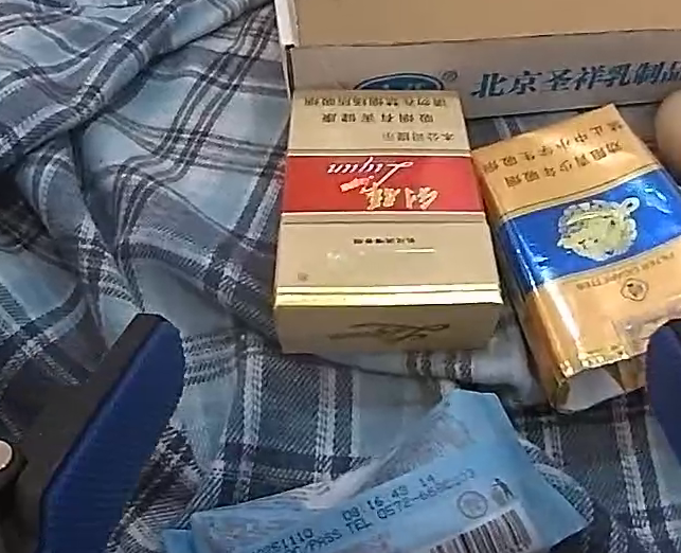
Would you say the light blue packet at column 369, row 549 is behind point column 430, row 170, depth-wise, from the camera's view? Yes or no?
=> No
Would you say point column 130, row 216 is behind point column 316, row 271, depth-wise, from the camera's view? Yes or no?
=> Yes
Would you say point column 607, row 350 is behind point column 66, row 104, depth-wise, from the camera's view? Yes or no?
=> No
Would you say the open cardboard box at column 560, row 64 is behind point column 270, row 39, depth-wise, from the camera's view? Yes or no?
=> No
How far does the camera sit from point column 165, row 231? Roughly is fine. Spell it out.
=> Eighteen centimetres
